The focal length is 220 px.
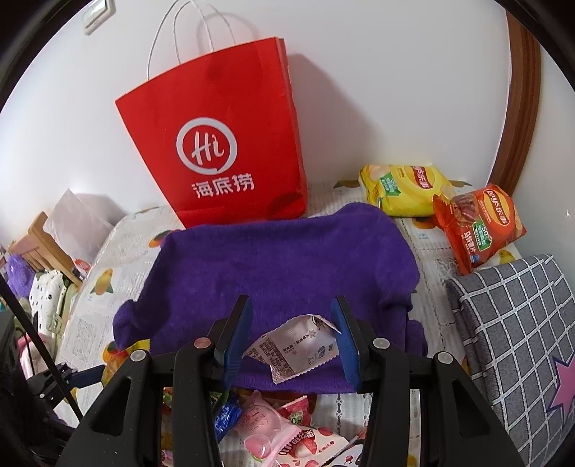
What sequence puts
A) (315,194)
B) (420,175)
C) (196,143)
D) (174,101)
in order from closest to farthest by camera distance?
(174,101)
(196,143)
(420,175)
(315,194)

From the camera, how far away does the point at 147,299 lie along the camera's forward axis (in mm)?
251

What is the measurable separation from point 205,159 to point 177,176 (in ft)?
0.194

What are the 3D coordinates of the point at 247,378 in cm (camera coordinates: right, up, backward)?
(-4.1, -12.1, -17.2)

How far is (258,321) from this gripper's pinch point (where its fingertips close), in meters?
0.132

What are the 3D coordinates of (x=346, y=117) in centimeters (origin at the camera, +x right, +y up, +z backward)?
(9.2, 21.7, -32.3)

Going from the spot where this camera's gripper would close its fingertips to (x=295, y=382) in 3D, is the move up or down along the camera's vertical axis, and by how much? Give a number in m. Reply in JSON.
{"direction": "down", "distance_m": 0.083}

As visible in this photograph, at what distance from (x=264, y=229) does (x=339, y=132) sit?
0.704 ft

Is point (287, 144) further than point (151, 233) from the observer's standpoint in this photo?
No

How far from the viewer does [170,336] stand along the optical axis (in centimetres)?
23.9

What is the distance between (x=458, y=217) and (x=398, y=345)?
20.2 cm

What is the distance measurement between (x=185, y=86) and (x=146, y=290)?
0.877 feet

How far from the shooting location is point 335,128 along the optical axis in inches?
13.40

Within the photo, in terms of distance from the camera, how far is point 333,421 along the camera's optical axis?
6.27 inches

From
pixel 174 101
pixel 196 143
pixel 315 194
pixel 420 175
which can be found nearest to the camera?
pixel 174 101

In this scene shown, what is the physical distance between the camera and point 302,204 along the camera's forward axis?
0.334 m

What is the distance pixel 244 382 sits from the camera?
17.1 centimetres

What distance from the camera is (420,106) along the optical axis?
286 mm

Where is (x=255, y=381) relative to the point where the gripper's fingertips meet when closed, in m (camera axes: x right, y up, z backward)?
(-0.035, -0.086, -0.041)

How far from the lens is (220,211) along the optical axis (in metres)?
0.337

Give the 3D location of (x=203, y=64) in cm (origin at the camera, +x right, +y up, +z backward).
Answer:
(-9.6, 19.4, -16.4)

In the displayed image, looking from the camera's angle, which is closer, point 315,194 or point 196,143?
point 196,143

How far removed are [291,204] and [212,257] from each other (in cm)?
14.3

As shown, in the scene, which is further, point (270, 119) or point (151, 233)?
point (151, 233)

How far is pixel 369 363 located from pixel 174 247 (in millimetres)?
334

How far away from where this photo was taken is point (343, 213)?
0.302 m

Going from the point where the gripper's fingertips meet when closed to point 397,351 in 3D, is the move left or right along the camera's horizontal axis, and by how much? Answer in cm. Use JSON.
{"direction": "right", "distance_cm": 3.8}
